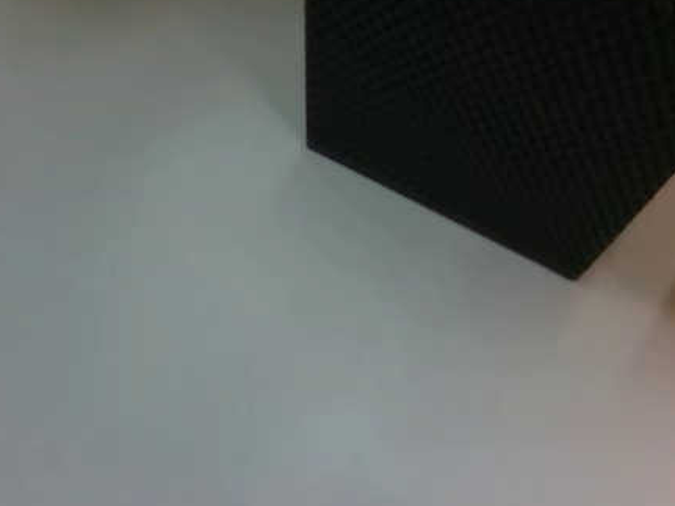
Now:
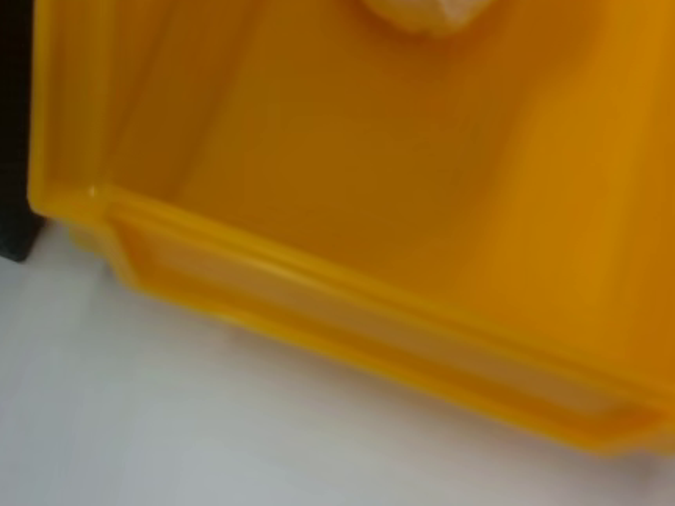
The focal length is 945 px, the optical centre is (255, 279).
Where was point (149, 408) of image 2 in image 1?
out of view
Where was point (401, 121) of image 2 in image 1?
out of view
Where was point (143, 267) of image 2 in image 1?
out of view
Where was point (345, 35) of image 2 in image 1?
out of view
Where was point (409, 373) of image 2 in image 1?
out of view
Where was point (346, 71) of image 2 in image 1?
out of view
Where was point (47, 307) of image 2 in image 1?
[602, 334]
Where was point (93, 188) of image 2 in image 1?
out of view
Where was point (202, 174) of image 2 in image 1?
out of view
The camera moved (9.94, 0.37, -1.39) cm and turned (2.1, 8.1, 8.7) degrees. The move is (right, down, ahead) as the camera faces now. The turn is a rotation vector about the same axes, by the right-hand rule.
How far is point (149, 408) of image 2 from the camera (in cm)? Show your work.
Same point in image 1: out of view, so can't triangulate
Depth ≈ 22.7 cm
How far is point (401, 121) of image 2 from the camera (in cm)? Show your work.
Same point in image 1: out of view, so can't triangulate
Depth ≈ 25.3 cm
